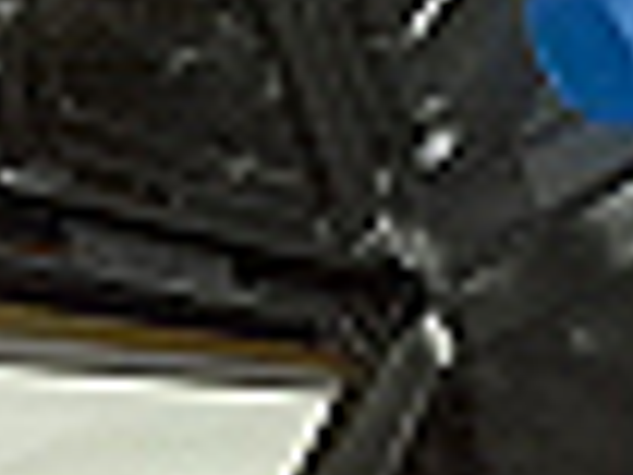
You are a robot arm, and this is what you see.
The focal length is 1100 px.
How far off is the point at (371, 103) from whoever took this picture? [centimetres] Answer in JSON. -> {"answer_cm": 80.2}
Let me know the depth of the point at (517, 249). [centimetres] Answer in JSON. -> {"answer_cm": 65.1}
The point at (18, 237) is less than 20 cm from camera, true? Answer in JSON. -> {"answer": false}
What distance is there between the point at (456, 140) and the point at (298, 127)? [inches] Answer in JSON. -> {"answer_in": 4.6}
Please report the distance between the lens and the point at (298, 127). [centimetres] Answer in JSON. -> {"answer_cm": 76.3}
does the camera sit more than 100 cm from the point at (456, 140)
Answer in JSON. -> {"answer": false}
